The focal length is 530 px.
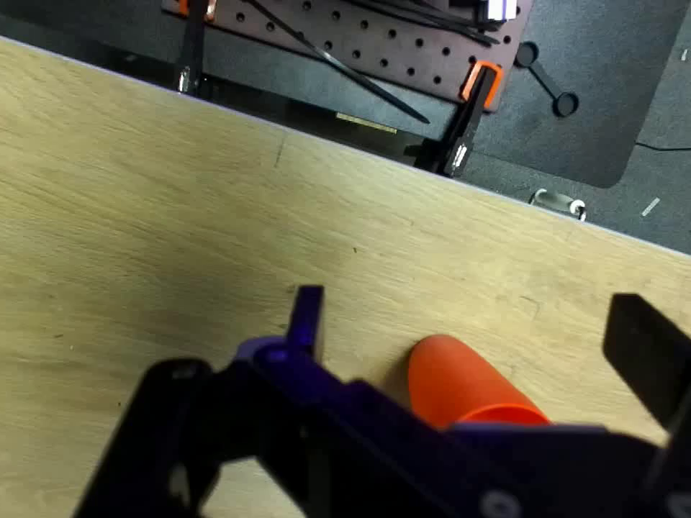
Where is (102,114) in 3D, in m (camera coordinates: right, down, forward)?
(-0.168, -0.101, 0.370)

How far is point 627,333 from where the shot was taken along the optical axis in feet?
0.477

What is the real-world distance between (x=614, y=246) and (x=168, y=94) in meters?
0.371

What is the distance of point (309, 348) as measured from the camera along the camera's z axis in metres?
0.127

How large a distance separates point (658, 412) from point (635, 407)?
0.412 metres

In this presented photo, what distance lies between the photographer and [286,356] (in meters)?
0.117

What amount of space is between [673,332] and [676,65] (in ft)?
4.697

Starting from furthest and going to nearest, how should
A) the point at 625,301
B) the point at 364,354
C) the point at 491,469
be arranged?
the point at 364,354 > the point at 625,301 > the point at 491,469

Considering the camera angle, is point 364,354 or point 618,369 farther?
point 364,354

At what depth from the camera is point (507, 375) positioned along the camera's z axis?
461 mm

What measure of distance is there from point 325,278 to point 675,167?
1.289 m

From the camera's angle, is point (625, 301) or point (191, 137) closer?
point (625, 301)

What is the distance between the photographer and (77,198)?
1.254ft

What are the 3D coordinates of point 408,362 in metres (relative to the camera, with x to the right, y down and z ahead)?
(0.054, 0.088, 0.447)

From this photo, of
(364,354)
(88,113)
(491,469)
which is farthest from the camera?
(364,354)

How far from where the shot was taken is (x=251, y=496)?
1.503 feet

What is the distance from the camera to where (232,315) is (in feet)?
1.368

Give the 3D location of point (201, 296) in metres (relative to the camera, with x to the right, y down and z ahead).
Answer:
(-0.111, 0.029, 0.411)

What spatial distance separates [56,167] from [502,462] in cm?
38.2

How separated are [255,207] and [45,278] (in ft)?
0.534

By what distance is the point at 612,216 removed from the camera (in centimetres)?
135.1

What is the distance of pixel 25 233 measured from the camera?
1.264 ft

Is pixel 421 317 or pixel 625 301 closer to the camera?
pixel 625 301
